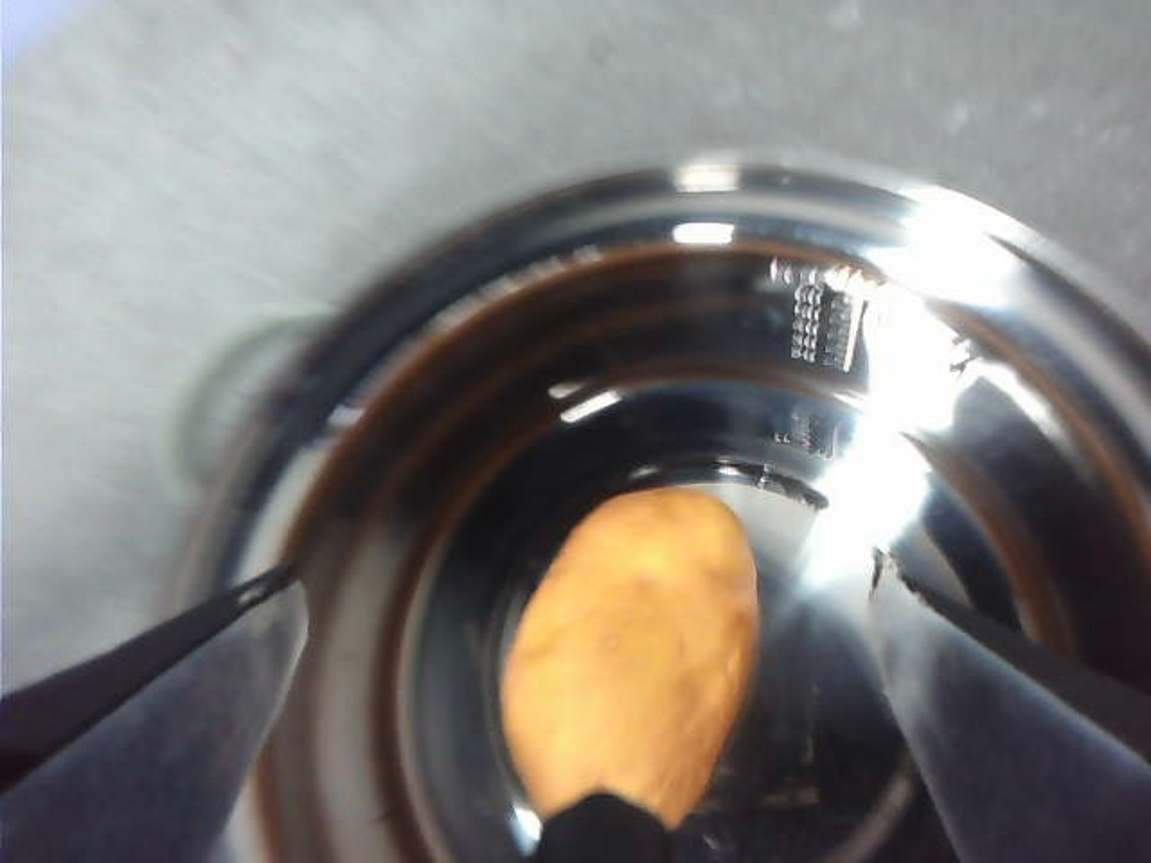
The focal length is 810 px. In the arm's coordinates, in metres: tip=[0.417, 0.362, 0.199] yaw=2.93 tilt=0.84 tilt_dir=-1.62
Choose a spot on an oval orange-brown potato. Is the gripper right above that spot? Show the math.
Oval orange-brown potato: at (633, 651)
Spot straight below the gripper: (635, 660)
Error right in the image: about 0.000 m
Error up in the image: about 0.002 m
Image right, in the arm's axes = (cos(yaw), sin(yaw)) = (cos(2.93), sin(2.93)) = (-0.978, 0.210)
Image up, in the arm's axes = (-sin(yaw), cos(yaw)) = (-0.210, -0.978)
Move = error right * image right + error up * image up = 0.000 * (-0.978, 0.210) + 0.002 * (-0.210, -0.978) = (0.000, -0.002) m
Target = tip + move = (0.417, 0.362) + (0.000, -0.002) = (0.417, 0.360) m
Length of the move = sqrt(0.000^2 + (-0.002)^2) = 0.002 m
Lined up (within 0.02 m)? 0.002 < 0.02, so yes
